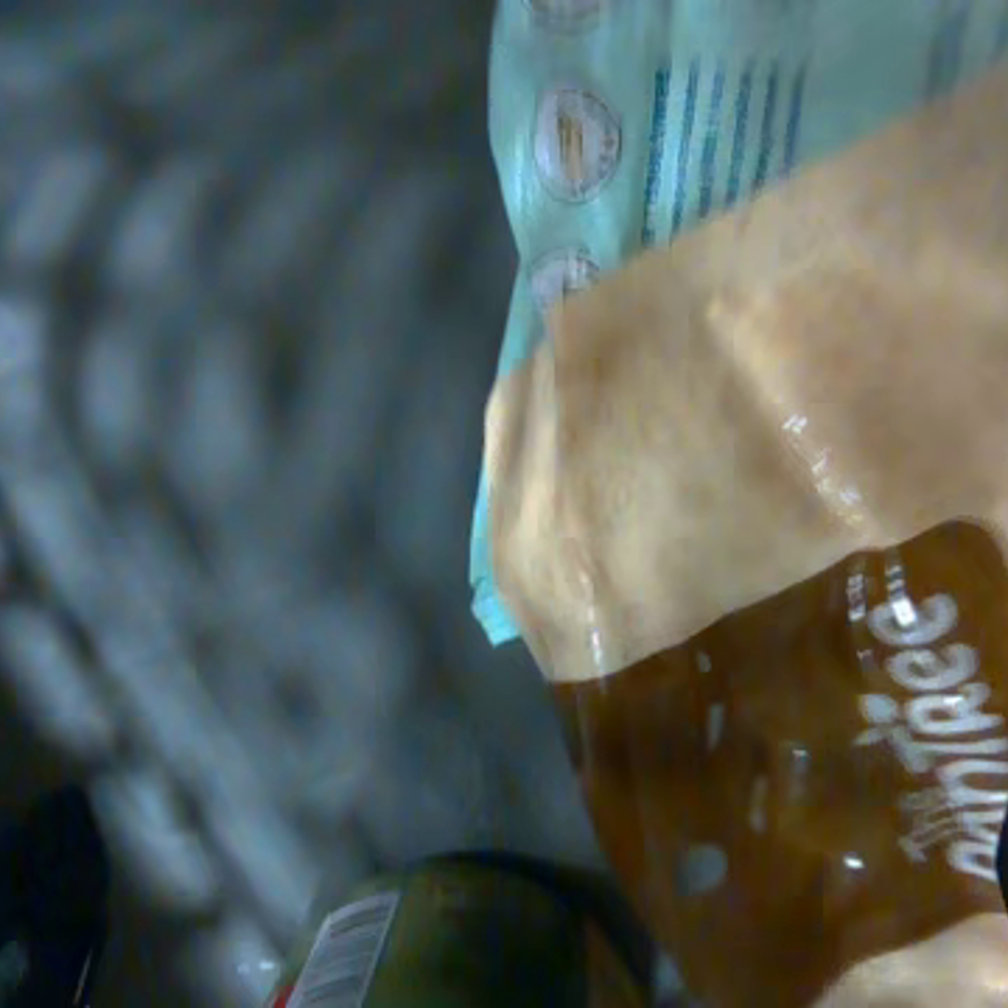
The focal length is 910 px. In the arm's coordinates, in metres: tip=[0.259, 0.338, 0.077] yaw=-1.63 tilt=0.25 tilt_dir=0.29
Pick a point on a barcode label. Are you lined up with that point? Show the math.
Barcode label: at (351, 936)
Where the gripper would land: (568, 712)
Error right in the image ≈ -0.036 m
Error up in the image ≈ -0.049 m
Image right, in the arm's axes = (cos(yaw), sin(yaw)) = (cos(-1.63), sin(-1.63)) = (-0.059, -0.998)
Image up, in the arm's axes = (-sin(yaw), cos(yaw)) = (0.998, -0.059)
Move = error right × image right + error up × image up = -0.036 × (-0.059, -0.998) + (-0.049) × (0.998, -0.059) = (-0.047, 0.039) m
Goal = tip + move = (0.259, 0.338) + (-0.047, 0.039) = (0.212, 0.377) m
Length of the move = √((-0.047)² + 0.039²) = 0.061 m
Lined up (within 0.02 m)? 0.061 ≥ 0.02, so no
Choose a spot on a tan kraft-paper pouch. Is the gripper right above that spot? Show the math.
Tan kraft-paper pouch: at (967, 457)
Where the gripper would land: (568, 712)
Error right in the image ≈ 0.047 m
Error up in the image ≈ 0.037 m
Image right, in the arm's axes = (cos(yaw), sin(yaw)) = (cos(-1.63), sin(-1.63)) = (-0.059, -0.998)
Image up, in the arm's axes = (-sin(yaw), cos(yaw)) = (0.998, -0.059)
Move = error right × image right + error up × image up = 0.047 × (-0.059, -0.998) + 0.037 × (0.998, -0.059) = (0.034, -0.049) m
Goal = tip + move = (0.259, 0.338) + (0.034, -0.049) = (0.293, 0.289) m
Length of the move = √(0.034² + (-0.049)²) = 0.060 m
Lined up (within 0.02 m)? 0.060 ≥ 0.02, so no
